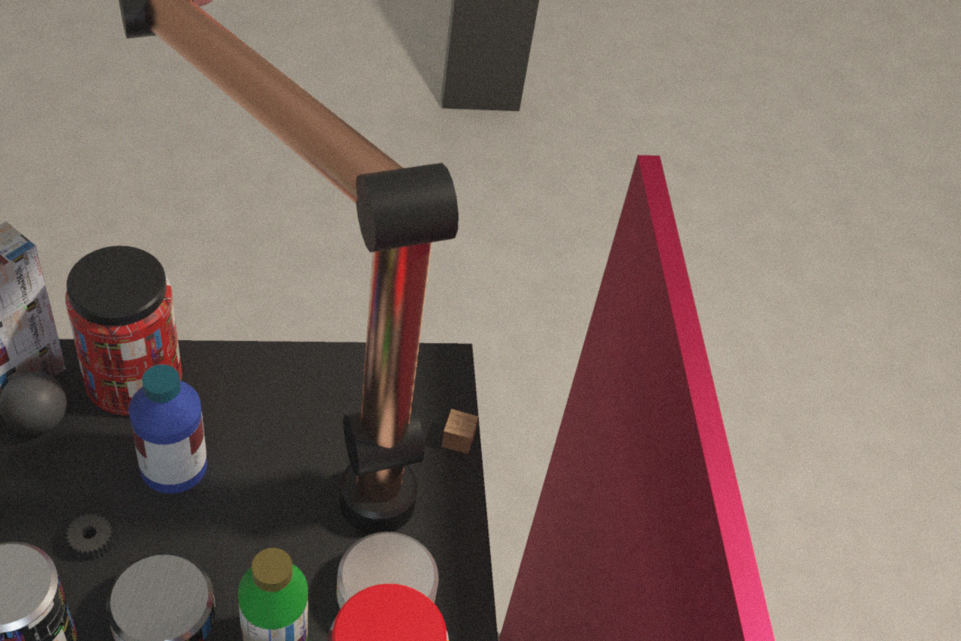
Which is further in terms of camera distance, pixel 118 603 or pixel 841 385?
pixel 841 385

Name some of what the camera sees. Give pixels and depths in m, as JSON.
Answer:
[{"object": "gear", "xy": [88, 529], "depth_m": 1.053}, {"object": "bottle", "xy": [168, 431], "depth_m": 1.025}]

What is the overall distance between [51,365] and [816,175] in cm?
181.6

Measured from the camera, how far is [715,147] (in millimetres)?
2569

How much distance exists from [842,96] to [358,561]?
2041 millimetres

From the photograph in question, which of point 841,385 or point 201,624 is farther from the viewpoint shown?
point 841,385

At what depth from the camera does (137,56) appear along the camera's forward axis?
8.353 ft

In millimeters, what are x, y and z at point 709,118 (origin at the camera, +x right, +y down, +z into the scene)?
(489, -433, 2627)

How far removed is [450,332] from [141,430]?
3.855ft

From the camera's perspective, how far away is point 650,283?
1022 mm

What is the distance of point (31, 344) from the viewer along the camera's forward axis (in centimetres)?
110.4

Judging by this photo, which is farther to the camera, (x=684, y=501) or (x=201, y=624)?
(x=201, y=624)

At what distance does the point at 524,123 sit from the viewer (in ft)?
8.37

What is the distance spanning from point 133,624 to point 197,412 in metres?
0.18

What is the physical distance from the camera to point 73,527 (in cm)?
104.7

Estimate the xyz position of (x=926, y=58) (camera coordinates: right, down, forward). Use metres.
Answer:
(1.034, -0.607, 2.848)

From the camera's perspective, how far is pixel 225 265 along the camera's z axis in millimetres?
2216

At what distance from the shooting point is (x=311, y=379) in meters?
1.19
